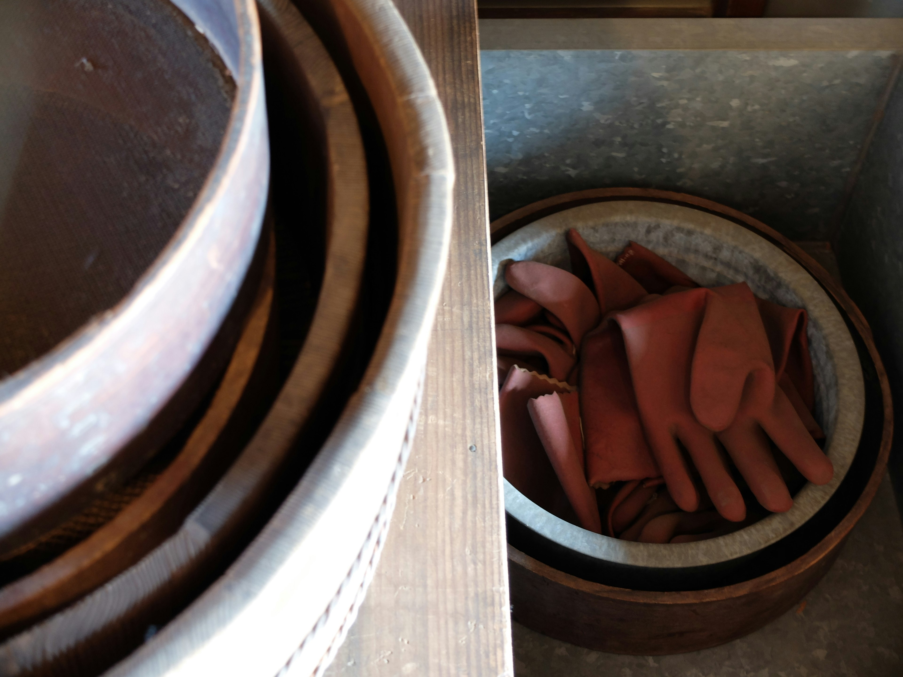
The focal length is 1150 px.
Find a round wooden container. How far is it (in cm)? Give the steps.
Location: (751, 579)
Edge pixels: (643, 654), (816, 265)
Apparent size = √((816 − 643)² + (654 − 265)²) = 426 px
Real size ≈ 33.8 cm
Distance = focal length × real size ÷ apparent size = 1150 × 33.8 ÷ 426 = 91.2 cm
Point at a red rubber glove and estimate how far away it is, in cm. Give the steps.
Location: (671, 397)
Edge pixels: (651, 301), (725, 516)
Apparent size = √((725 − 651)² + (516 − 301)²) = 227 px
Real size ≈ 18.5 cm
Distance = focal length × real size ÷ apparent size = 1150 × 18.5 ÷ 227 = 93.7 cm
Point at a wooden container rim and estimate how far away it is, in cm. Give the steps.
Location: (829, 285)
Edge pixels: (663, 191), (764, 588)
Apparent size = √((764 − 663)² + (588 − 191)²) = 410 px
Real size ≈ 34.1 cm
Distance = focal length × real size ÷ apparent size = 1150 × 34.1 ÷ 410 = 95.6 cm
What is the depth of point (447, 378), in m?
0.63
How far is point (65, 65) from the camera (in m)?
0.56
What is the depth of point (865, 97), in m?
1.01
